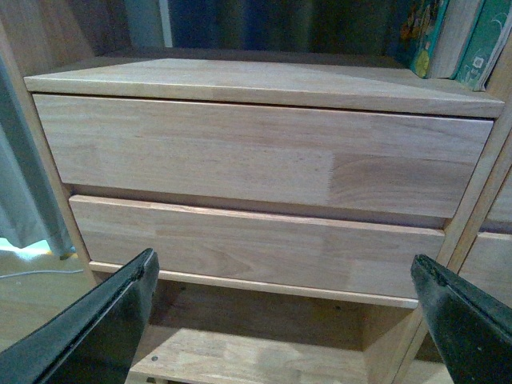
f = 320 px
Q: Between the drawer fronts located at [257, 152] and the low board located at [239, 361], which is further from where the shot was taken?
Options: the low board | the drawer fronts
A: the low board
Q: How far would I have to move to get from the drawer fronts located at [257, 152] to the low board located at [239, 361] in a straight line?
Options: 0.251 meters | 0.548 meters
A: 0.548 meters
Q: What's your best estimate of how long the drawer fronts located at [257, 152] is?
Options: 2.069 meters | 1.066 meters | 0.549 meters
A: 0.549 meters
